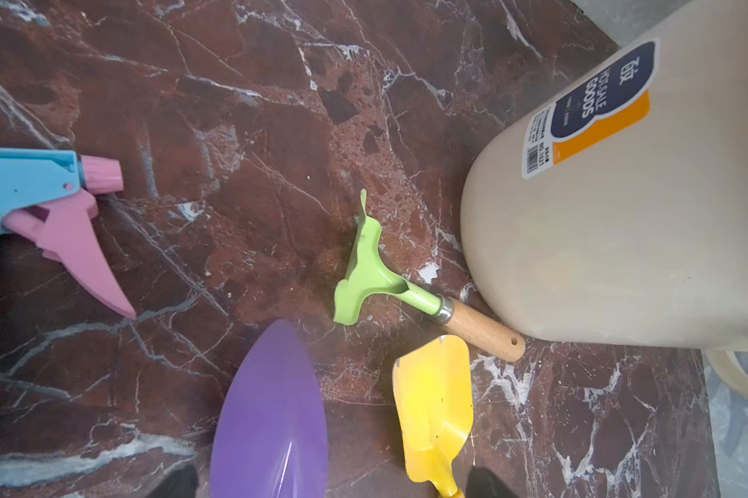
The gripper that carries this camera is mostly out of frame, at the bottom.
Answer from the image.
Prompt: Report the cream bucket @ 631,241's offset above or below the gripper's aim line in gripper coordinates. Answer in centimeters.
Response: Move the gripper 3.4cm up.

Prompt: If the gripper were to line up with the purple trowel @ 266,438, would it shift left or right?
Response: My answer: left.

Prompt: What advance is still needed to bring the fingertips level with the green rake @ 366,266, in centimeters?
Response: That'd be 14.0cm.

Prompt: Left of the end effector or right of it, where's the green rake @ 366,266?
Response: right

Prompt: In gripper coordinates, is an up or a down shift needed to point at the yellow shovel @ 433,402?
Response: Shift down.

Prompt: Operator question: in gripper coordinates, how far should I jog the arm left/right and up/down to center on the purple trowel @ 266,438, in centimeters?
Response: Shift 3.0cm to the left and 4.3cm down.

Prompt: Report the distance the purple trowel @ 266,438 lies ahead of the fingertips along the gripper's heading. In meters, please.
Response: 0.054m along the approach axis.

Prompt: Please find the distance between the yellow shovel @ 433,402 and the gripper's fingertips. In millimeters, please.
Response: Something like 161mm.

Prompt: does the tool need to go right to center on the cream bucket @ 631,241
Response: yes

